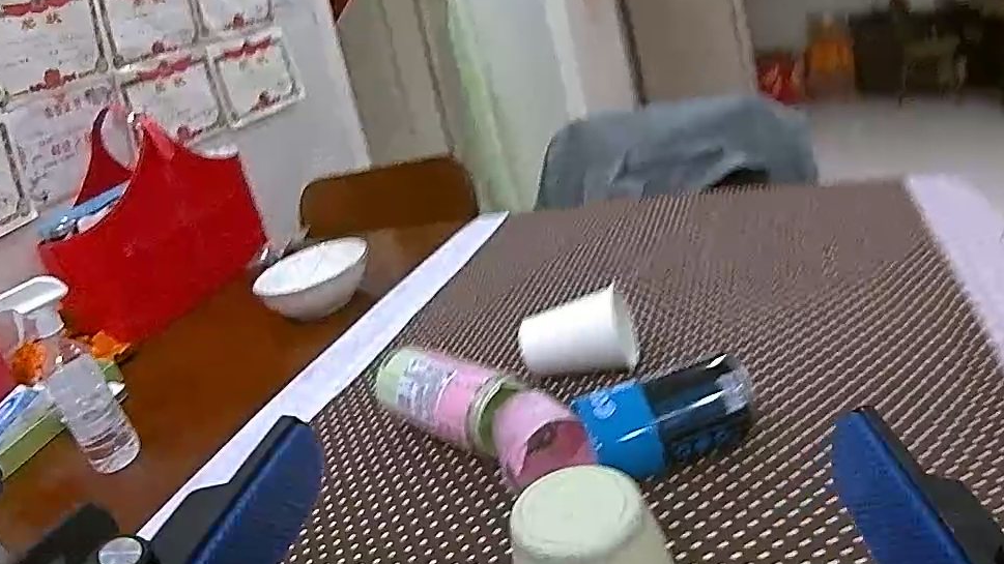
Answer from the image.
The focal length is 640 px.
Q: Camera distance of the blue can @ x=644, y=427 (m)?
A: 0.383 m.
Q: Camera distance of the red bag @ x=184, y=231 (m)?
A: 0.940 m.
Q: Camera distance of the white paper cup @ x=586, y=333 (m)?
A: 0.515 m.
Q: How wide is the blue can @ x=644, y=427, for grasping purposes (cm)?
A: 5.9 cm.
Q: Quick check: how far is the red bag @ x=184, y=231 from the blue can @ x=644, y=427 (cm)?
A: 90.5 cm.
